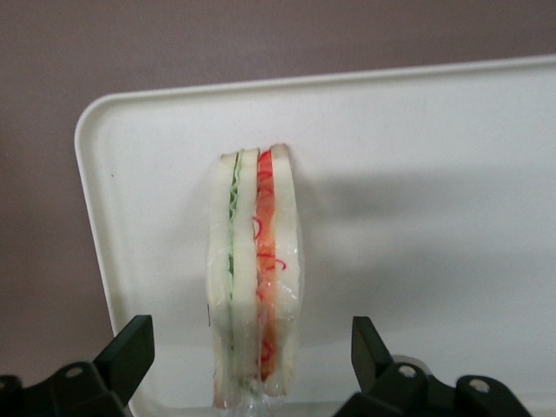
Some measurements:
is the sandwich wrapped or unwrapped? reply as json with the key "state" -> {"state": "wrapped"}
Along the viewing direction, how far away is the sandwich at <254, 278> (mm)? -> 166 mm
how far away is pixel <110, 161> from the camera in this shot
I need it in mm. -> 234 mm
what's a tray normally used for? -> it's used for holding or carrying things like food.
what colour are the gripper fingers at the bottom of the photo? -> black
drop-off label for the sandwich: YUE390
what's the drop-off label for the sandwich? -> YUE390
